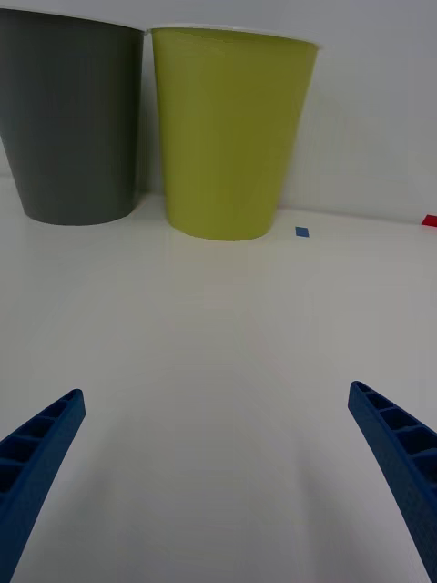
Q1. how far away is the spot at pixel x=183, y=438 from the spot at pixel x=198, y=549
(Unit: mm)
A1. approx. 61 millimeters

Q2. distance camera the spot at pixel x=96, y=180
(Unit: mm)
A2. approx. 455 millimeters

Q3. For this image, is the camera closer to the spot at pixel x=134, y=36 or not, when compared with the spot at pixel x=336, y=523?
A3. no

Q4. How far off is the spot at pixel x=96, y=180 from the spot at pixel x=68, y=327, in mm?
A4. approx. 237 millimeters

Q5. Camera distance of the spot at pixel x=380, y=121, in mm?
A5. approx. 542 millimeters

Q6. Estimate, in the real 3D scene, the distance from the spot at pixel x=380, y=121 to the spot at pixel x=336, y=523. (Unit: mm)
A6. approx. 557 millimeters

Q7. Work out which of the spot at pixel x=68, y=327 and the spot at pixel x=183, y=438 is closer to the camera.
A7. the spot at pixel x=183, y=438

